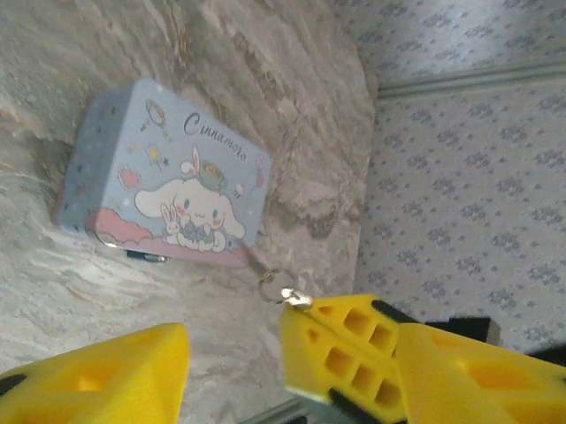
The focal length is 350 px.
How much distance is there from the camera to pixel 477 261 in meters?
0.696

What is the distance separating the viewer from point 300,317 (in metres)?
0.130

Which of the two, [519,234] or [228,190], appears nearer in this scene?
[228,190]

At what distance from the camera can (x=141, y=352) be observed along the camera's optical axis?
73 millimetres

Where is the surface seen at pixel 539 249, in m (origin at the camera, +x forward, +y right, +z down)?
(0.651, 0.489, 0.071)

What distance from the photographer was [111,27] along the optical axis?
312 mm

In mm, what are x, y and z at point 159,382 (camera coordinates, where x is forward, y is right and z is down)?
(76, -27, 37)

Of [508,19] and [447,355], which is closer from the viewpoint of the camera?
[447,355]

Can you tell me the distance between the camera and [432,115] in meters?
0.829

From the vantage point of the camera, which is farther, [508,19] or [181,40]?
[508,19]

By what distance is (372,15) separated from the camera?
639mm

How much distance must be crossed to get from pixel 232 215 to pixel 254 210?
3.5 centimetres

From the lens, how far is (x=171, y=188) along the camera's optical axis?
0.946ft

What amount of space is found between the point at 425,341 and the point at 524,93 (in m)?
0.864

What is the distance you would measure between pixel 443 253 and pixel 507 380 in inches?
28.80

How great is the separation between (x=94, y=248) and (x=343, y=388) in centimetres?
26.3

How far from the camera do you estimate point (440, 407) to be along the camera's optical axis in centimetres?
6.8
